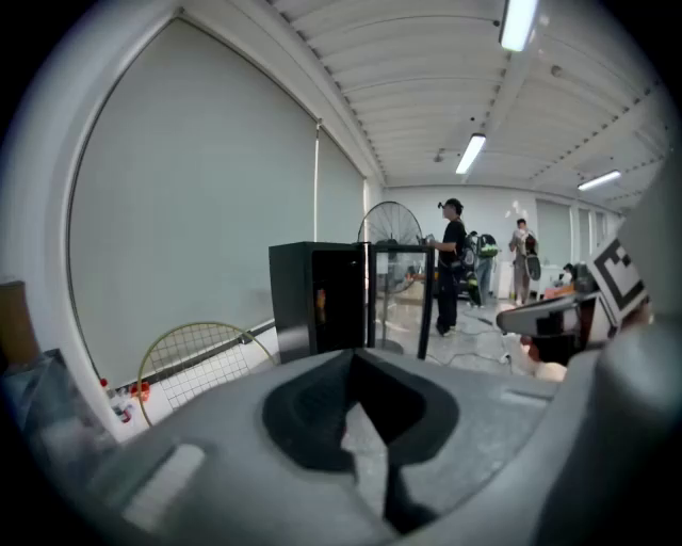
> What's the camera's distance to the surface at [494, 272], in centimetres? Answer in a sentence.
The camera sees the surface at [494, 272] at a depth of 287 centimetres.
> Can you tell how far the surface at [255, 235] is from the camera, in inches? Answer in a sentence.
The distance between the lens and the surface at [255, 235] is 40 inches.
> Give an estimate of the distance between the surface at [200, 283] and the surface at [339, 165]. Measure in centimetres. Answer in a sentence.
The Euclidean distance from the surface at [200, 283] to the surface at [339, 165] measures 213 centimetres.
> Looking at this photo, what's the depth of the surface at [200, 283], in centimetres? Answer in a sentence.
Seen from the camera, the surface at [200, 283] lies at a depth of 70 centimetres.
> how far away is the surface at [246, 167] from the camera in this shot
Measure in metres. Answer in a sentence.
The distance between the lens and the surface at [246, 167] is 0.87 metres.
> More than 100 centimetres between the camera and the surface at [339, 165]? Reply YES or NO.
YES
